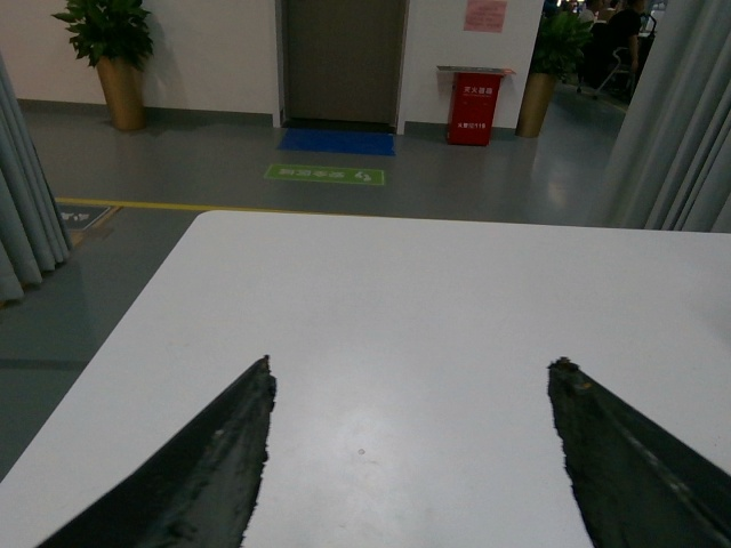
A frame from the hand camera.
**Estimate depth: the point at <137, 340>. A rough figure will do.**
0.45 meters

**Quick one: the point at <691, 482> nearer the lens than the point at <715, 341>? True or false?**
True

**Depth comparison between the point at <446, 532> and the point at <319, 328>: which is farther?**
The point at <319, 328>

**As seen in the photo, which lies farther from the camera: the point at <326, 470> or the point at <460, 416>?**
The point at <460, 416>

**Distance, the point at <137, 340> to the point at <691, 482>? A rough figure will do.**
0.47 meters

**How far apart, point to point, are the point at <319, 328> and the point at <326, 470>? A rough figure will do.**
0.18 meters

